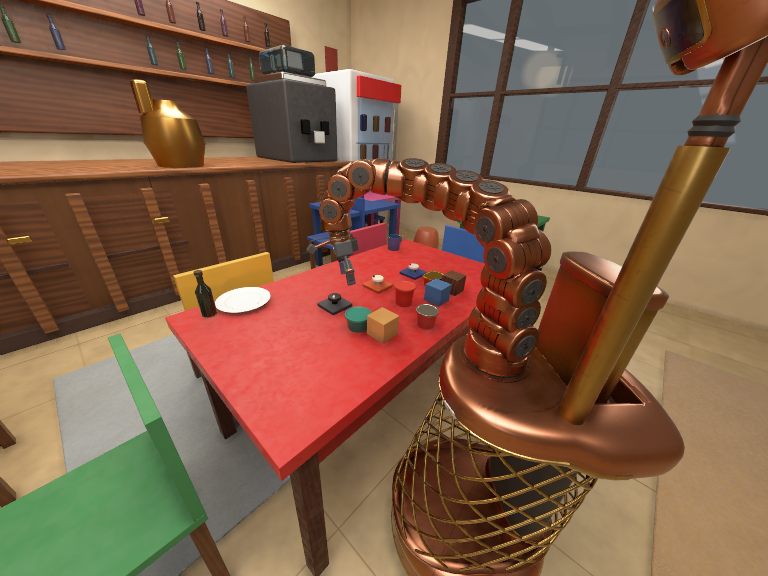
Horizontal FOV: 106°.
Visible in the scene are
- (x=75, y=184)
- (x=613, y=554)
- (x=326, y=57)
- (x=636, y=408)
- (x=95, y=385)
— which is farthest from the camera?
(x=326, y=57)

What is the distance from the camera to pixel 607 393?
27.10 inches

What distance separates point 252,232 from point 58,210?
4.480 ft

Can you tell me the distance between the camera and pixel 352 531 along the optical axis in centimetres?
116.7

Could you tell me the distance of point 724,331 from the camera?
2.568m

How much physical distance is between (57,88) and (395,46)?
3765 millimetres

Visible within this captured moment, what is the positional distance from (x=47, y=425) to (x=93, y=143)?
2.825 m

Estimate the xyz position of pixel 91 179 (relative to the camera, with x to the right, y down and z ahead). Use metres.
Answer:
(-2.046, -0.759, 2.040)

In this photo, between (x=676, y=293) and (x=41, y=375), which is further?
(x=676, y=293)

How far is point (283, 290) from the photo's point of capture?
4.518ft

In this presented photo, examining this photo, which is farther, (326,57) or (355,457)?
(326,57)

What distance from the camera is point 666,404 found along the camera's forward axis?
1787 mm

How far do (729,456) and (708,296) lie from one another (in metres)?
2.004

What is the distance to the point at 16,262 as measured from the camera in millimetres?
1834

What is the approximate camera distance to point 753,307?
2.614 metres

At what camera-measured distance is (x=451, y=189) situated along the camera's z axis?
2.249ft

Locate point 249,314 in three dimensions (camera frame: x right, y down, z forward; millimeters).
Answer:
(-548, 108, 1187)

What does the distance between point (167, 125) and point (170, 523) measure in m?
2.614

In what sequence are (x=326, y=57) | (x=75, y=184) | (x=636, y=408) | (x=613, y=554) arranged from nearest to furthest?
(x=636, y=408) → (x=613, y=554) → (x=75, y=184) → (x=326, y=57)

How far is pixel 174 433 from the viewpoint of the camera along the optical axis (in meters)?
1.491

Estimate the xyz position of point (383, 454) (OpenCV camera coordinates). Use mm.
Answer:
(-2, 830, 1453)

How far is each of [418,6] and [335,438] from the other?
16.334ft

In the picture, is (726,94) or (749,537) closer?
(726,94)
